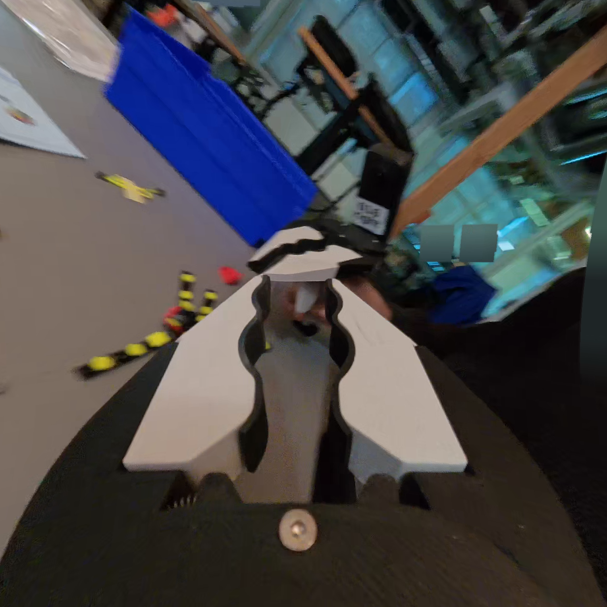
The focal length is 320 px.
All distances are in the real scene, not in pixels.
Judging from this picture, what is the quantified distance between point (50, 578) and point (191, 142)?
461 mm

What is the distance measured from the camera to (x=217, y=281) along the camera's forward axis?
34.3 cm

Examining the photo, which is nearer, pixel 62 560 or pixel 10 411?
pixel 62 560

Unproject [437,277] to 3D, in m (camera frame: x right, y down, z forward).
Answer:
(0.999, -0.191, 2.392)

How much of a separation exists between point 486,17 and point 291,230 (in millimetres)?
4838

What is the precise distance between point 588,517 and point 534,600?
0.666 feet

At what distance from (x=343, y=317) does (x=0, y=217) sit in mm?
232

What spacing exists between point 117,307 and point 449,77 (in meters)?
6.042

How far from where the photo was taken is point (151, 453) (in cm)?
6.4

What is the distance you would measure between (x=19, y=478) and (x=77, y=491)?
4.52 inches

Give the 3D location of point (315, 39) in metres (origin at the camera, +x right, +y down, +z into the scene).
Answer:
(0.050, -1.176, 1.460)

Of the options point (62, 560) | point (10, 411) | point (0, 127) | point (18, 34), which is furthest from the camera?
point (18, 34)

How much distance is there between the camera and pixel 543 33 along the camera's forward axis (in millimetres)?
2927

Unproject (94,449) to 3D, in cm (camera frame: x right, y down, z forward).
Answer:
(-4.3, 3.0, 6.5)

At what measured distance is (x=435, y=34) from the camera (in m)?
4.409

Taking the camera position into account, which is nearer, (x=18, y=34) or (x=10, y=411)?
(x=10, y=411)

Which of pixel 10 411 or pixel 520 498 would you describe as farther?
pixel 10 411

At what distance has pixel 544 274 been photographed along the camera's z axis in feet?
13.744

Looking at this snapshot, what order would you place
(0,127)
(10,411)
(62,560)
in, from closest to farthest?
(62,560), (10,411), (0,127)

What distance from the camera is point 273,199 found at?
43.0cm

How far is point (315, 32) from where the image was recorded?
4.780ft

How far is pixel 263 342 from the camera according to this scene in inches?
4.24

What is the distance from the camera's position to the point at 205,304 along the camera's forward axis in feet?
0.969
